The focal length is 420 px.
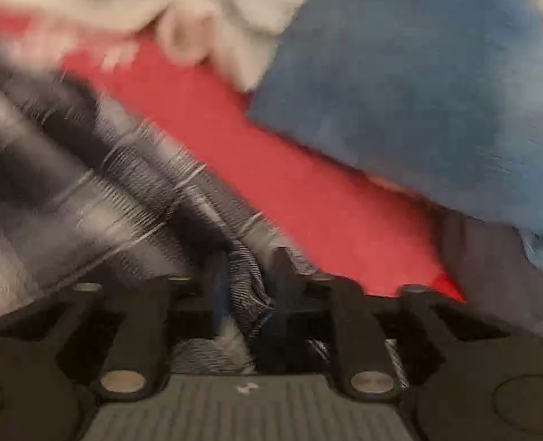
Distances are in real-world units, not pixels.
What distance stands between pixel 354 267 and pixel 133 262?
125mm

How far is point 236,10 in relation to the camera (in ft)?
0.919

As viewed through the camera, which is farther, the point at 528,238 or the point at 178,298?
the point at 528,238

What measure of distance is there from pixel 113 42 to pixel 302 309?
25.1cm

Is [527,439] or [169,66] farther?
[169,66]

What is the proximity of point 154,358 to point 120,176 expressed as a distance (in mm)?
112

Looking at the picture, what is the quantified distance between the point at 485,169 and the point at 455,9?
0.100 meters

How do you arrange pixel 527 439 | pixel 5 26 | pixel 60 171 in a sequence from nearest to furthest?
pixel 527 439 < pixel 60 171 < pixel 5 26

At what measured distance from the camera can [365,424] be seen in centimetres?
5.3

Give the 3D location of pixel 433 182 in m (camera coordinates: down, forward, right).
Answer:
(-0.021, 0.248, 0.100)

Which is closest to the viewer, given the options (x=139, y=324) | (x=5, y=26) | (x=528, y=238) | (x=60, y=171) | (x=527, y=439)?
(x=527, y=439)

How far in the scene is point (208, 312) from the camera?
9.2 centimetres

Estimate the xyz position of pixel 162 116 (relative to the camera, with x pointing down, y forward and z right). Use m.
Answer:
(-0.061, 0.239, -0.064)

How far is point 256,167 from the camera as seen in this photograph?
248 mm

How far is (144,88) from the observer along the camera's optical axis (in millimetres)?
248

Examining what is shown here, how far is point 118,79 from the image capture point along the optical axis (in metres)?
0.242

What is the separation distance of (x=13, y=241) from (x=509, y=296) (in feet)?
0.921

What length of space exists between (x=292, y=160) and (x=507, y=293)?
0.561 ft

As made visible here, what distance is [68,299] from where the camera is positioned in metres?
0.081

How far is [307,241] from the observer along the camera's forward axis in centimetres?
22.6

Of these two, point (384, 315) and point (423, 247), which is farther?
point (423, 247)

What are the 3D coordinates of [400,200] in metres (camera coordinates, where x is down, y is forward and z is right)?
(-0.013, 0.293, 0.092)

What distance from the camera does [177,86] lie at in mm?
267
